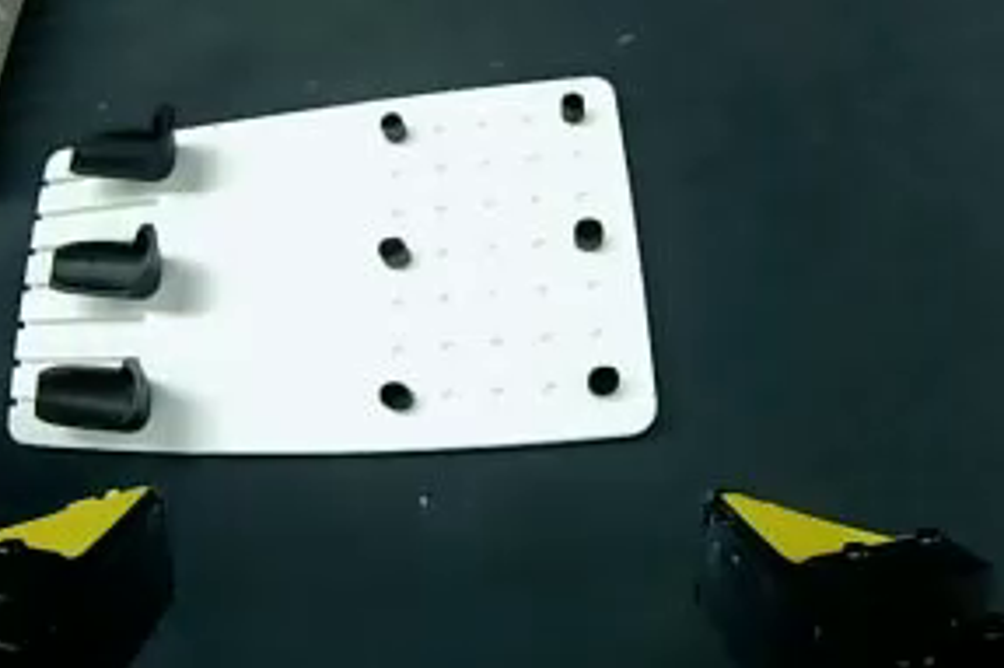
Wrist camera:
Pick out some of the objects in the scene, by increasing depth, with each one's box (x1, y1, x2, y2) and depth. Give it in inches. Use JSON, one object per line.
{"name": "black plastic hook", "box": [35, 360, 150, 434], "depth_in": 11.0}
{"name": "black plastic hook", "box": [49, 224, 164, 301], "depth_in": 11.9}
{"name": "white pegboard", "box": [10, 77, 658, 455], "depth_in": 12.1}
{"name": "black plastic hook", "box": [70, 105, 178, 182], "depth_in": 12.8}

